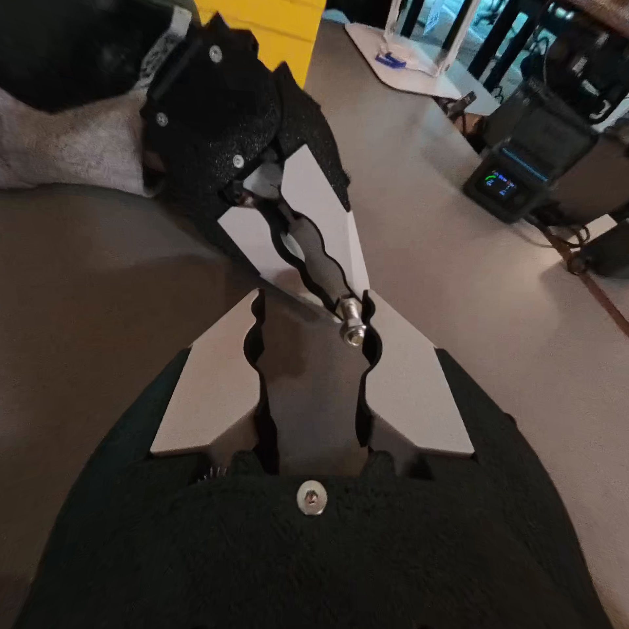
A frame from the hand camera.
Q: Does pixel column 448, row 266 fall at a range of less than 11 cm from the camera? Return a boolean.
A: false
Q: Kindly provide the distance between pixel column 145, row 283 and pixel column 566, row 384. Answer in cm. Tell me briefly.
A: A string stretched from pixel column 145, row 283 to pixel column 566, row 384 would measure 33.3 cm.
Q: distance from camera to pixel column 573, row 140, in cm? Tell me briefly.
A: Pixel column 573, row 140 is at a depth of 27.4 cm.
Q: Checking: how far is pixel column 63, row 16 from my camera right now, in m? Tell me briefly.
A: The distance from the camera to pixel column 63, row 16 is 0.058 m.
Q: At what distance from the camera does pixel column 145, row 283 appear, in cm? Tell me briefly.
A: Along the camera's viewing axis, pixel column 145, row 283 is 17.3 cm out.
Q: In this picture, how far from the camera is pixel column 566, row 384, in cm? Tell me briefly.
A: In this image, the depth of pixel column 566, row 384 is roughly 21.9 cm.
